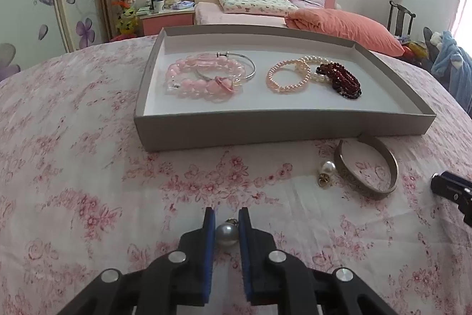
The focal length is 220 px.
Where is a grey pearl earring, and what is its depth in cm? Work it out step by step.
Location: (226, 234)
Edges: (227, 219), (227, 246)
Size in the image = 246 - 219 = 27 px
True size ≈ 1.6 cm
Distance from the camera = focal length * true size / size in the image = 220 * 1.6 / 27 = 13.0 cm
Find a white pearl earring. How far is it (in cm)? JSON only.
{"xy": [327, 173], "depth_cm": 14.7}
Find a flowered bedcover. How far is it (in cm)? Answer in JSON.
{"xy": [49, 197], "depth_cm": 12.7}
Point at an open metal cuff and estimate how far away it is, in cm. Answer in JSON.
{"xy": [367, 166], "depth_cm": 16.1}
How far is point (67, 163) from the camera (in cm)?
14.9
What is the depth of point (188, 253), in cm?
8.0
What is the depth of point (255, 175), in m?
0.152
